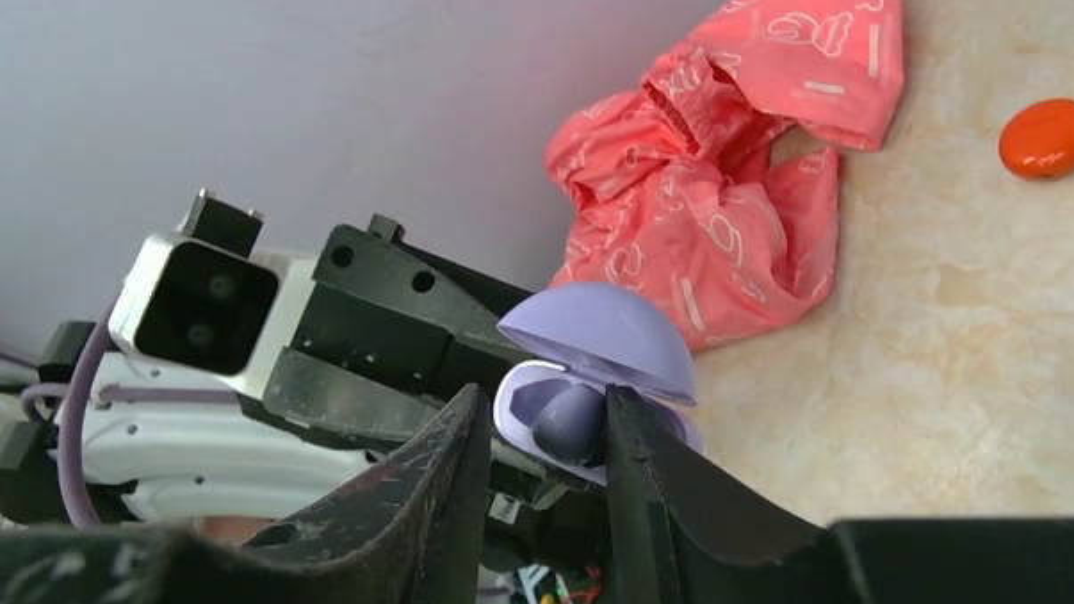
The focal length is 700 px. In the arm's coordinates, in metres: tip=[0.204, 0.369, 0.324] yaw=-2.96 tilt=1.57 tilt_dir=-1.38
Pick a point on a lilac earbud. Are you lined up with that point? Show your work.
Lilac earbud: pixel (570, 424)
Going straight down, the gripper lands at: (552, 396)
Offset right in the picture ≈ 0.004 m
Offset up in the picture ≈ -0.008 m
Picture right, in the arm's axes = (cos(yaw), sin(yaw)) = (cos(-2.96), sin(-2.96)) = (-0.984, -0.181)
Picture up, in the arm's axes = (-sin(yaw), cos(yaw)) = (0.181, -0.984)
Move = offset right × picture right + offset up × picture up = 0.004 × (-0.984, -0.181) + (-0.008) × (0.181, -0.984) = (-0.005, 0.007) m
Goal = tip + move = (0.204, 0.369) + (-0.005, 0.007) = (0.199, 0.376) m
Length of the move = √((-0.005)² + 0.007²) = 0.009 m
Lined up (within 0.02 m)? 0.009 < 0.02, so yes
